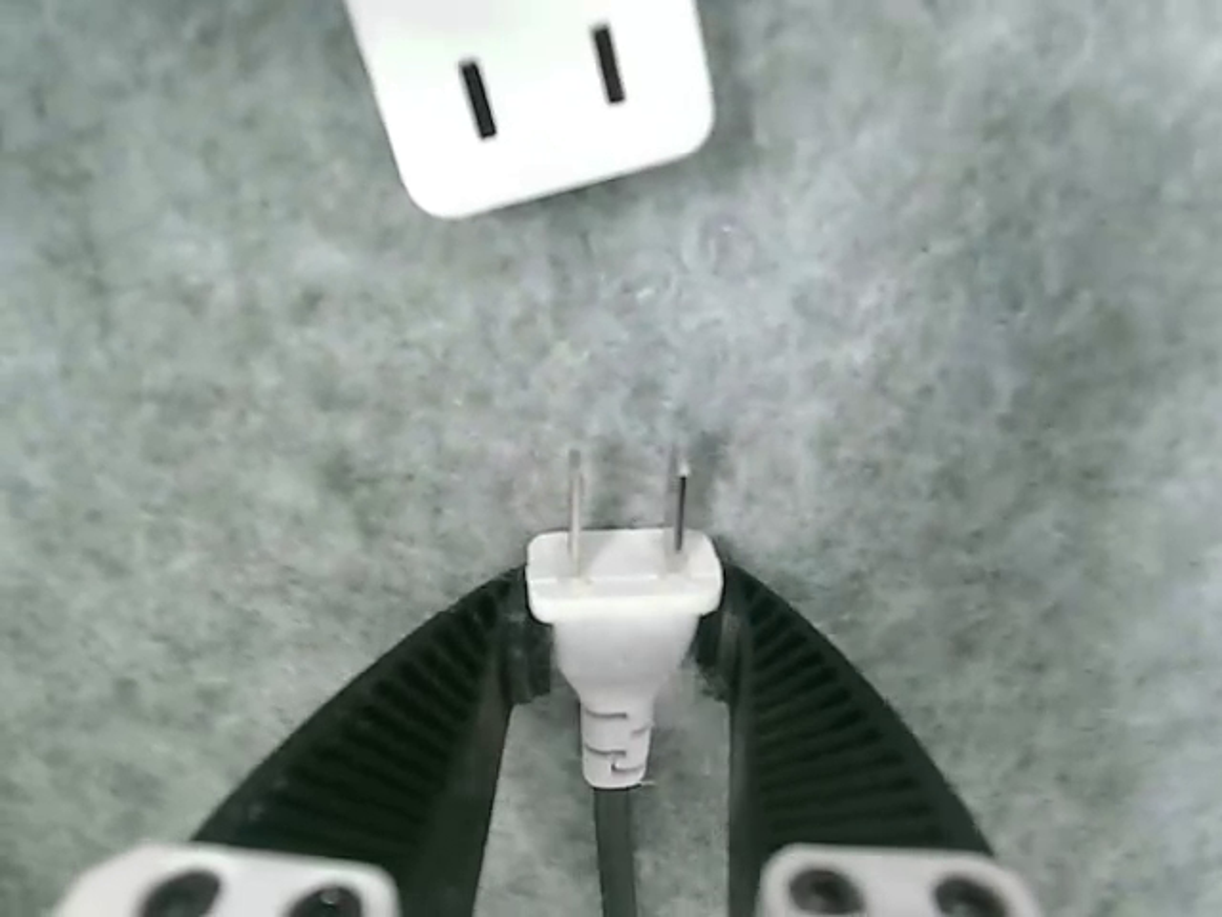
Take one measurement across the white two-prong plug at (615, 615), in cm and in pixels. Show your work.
Real size ≈ 2.2 cm
Edge pixels: (554, 635), (723, 580)
Size in pixels = √((723 − 554)² + (635 − 580)²) = 178 px
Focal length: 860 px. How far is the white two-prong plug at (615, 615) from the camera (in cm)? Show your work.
Depth = focal length × real size ÷ size in pixels = 860 × 2.2 ÷ 178 = 10.6 cm
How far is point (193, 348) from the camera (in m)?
0.103
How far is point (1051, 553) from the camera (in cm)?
12.1
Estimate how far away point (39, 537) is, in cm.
11.0
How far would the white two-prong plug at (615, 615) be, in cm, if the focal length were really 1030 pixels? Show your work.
Depth = focal length × real size ÷ size in pixels = 1030 × 2.2 ÷ 178 = 12.7 cm
